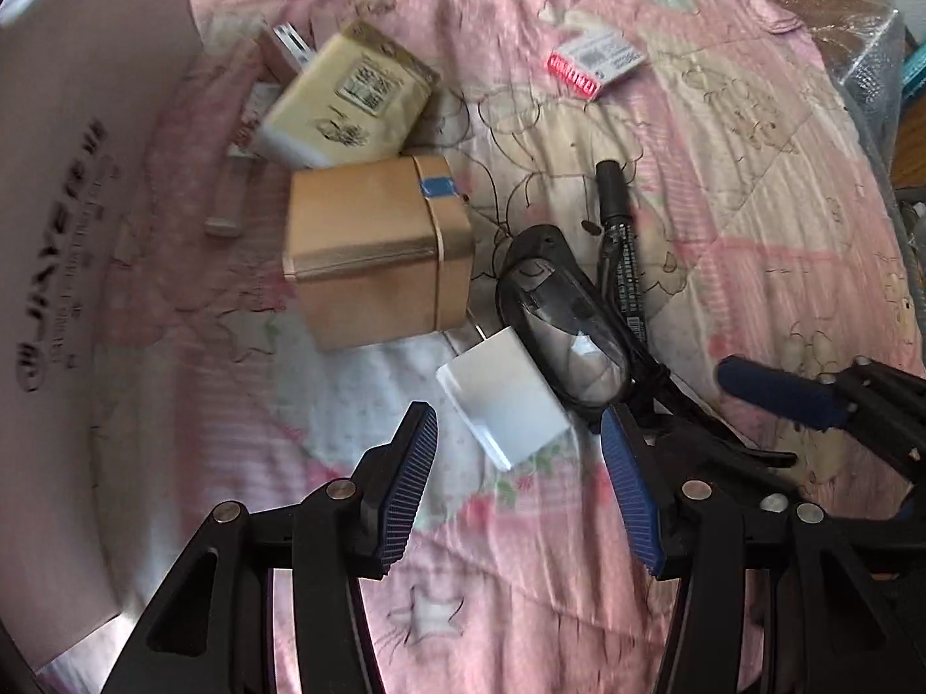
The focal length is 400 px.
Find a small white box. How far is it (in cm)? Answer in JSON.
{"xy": [502, 395], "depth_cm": 13.4}
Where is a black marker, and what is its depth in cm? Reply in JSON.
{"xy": [619, 243], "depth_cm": 18.0}
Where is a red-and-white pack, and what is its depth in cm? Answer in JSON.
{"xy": [598, 57], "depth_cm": 20.8}
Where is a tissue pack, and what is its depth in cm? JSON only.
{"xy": [351, 93], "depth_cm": 13.2}
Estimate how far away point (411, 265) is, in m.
0.107
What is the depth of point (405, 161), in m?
0.120
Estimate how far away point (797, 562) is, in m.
0.050
